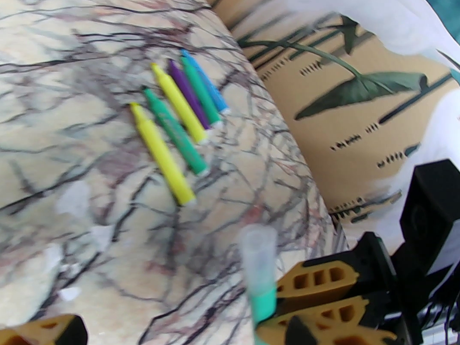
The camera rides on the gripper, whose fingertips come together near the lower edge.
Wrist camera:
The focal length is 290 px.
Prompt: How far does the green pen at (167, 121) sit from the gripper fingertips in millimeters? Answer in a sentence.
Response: It measures 251 millimeters.

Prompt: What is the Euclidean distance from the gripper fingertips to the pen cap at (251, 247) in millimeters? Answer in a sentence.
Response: The pen cap at (251, 247) is 45 millimeters away.

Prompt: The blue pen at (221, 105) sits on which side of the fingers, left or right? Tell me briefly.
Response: Should be right.

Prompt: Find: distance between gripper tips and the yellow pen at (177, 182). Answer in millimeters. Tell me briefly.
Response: About 203 millimeters straight-line.

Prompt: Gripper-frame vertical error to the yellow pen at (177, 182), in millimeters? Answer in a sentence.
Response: Move 42 millimeters down.

